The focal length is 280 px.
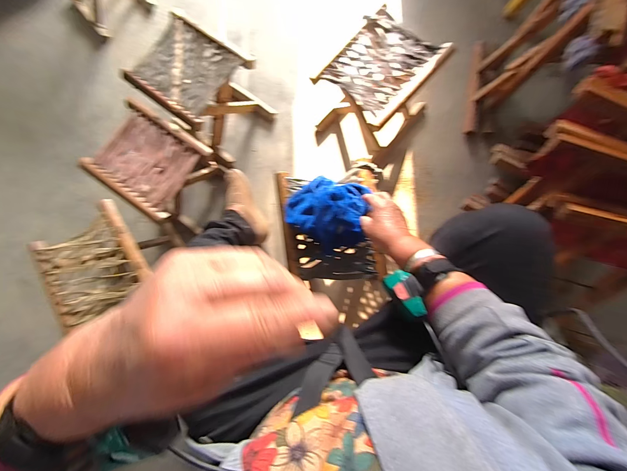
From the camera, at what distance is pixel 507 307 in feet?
1.10

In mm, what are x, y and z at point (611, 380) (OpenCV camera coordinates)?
(718, 349, 667)

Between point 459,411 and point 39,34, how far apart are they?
1620 millimetres

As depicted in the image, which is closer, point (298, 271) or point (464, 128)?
point (298, 271)

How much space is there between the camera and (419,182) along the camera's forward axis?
872 mm

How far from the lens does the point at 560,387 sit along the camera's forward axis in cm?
24.7

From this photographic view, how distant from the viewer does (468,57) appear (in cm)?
88.1

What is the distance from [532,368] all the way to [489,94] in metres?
0.80

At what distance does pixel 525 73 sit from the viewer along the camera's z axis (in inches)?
27.27

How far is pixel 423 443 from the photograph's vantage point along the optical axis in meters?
0.21

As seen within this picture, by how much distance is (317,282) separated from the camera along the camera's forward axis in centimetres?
83.9

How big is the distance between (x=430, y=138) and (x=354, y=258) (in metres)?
0.54

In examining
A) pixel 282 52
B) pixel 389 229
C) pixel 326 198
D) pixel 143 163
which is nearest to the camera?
pixel 389 229

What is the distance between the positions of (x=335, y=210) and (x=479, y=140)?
0.59 meters

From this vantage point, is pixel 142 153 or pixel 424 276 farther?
pixel 142 153

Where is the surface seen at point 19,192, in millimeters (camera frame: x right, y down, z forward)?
(-1034, -150, 973)

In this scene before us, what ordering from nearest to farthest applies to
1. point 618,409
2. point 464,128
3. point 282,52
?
point 618,409 → point 464,128 → point 282,52

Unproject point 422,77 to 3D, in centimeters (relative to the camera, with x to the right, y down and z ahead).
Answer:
(25.3, -36.7, 64.3)

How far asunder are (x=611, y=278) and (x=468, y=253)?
1.382 ft

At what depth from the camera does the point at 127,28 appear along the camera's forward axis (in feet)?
3.35

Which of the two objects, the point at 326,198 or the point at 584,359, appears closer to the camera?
the point at 326,198

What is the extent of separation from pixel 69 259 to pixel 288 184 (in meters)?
0.55

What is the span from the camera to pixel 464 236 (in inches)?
16.97
